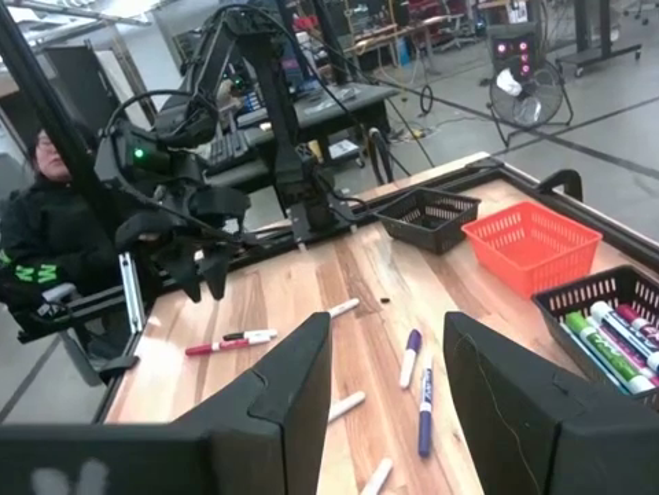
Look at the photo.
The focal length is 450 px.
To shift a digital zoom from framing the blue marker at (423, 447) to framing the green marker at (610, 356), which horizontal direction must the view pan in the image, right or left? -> right
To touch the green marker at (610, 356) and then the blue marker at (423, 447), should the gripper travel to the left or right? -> left
